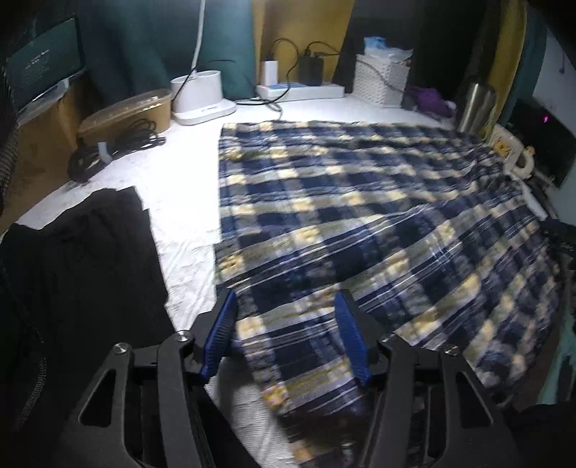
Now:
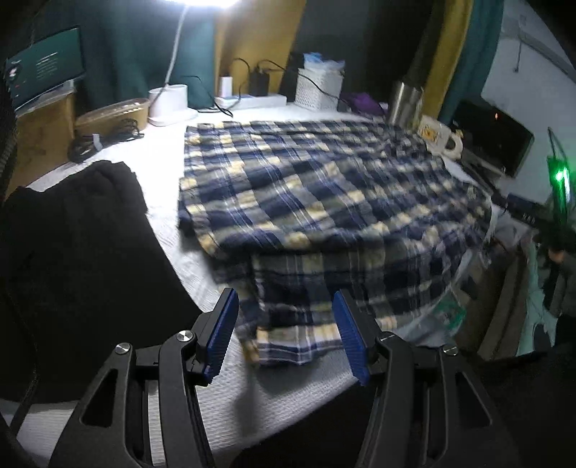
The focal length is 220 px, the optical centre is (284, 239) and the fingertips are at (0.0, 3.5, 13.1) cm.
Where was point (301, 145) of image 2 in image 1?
[380, 166]
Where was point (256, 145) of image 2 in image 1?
[322, 166]
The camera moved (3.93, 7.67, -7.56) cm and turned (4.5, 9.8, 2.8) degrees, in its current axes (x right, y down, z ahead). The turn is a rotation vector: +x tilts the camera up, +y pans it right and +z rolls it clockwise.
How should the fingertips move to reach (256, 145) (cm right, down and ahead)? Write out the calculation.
In image 1: (322, 166)
Lens distortion: too large to triangulate
Depth by eye ≈ 28.7 cm
Right of the camera ≈ -3.9 cm
Down from the camera ≈ -13.1 cm
From the fingertips = (right, down, depth) - fingertips = (-3.9, -13.1, 28.7) - (0.0, 3.5, 13.1) = (-3.9, -16.6, 15.6) cm
Would the fingertips close on that exact spot? no
